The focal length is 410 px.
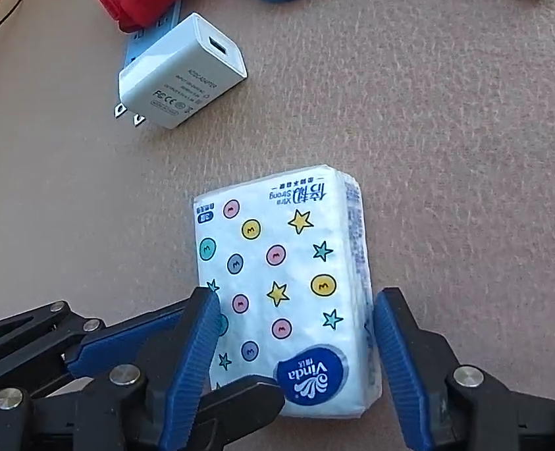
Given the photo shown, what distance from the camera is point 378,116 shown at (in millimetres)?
137

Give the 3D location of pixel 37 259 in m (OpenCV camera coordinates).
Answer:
(-0.171, 0.027, 0.253)

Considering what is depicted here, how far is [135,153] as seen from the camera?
0.671 ft

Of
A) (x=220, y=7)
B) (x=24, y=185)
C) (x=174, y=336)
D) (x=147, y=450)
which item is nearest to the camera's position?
(x=147, y=450)

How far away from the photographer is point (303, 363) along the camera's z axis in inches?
4.37

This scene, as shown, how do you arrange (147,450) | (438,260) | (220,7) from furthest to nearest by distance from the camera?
(220,7) > (438,260) > (147,450)

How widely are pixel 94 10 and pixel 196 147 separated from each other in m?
0.196

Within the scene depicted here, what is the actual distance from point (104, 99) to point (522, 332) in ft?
0.817

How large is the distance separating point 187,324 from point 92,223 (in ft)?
0.476

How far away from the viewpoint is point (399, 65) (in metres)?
0.135

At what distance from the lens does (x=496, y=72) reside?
11.6 centimetres

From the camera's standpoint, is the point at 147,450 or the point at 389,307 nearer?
the point at 147,450

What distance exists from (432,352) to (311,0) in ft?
0.491

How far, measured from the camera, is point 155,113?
0.174m

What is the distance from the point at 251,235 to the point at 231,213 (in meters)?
0.011

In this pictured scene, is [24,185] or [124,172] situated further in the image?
[24,185]

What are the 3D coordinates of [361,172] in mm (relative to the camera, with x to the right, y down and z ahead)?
(29, -18, 139)

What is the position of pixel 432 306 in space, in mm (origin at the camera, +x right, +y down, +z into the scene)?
(49, 26, 121)

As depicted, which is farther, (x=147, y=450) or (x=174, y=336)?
(x=174, y=336)

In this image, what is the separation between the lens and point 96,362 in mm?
127

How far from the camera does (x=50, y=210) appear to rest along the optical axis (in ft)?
0.817

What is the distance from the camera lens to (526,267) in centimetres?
10.6

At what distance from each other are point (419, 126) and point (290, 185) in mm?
50
